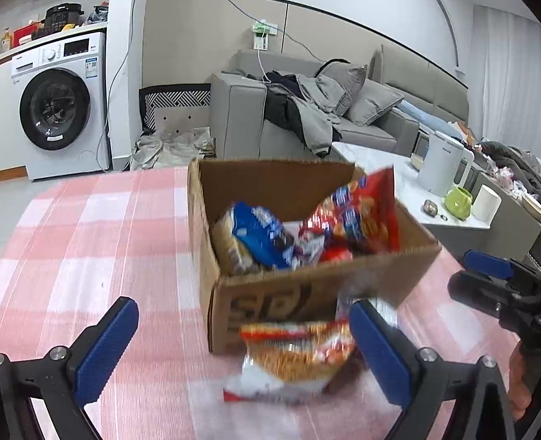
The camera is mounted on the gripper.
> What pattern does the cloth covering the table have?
The cloth has a checked pattern overlaid with rows of small pale marks.
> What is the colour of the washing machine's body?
The body of the washing machine is white.
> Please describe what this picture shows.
The picture shows an open cardboard box holding colourful packets on a covered table, with further packets in front of it, gripper jaws at the edges, and a washing machine and a grey sofa in the background.
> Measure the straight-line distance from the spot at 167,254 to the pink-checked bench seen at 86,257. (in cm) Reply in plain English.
Close to 12.8 centimetres.
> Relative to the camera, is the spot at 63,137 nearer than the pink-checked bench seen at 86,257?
No.
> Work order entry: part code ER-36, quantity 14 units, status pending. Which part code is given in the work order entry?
Part code ER-36.
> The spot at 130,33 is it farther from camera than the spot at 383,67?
No.
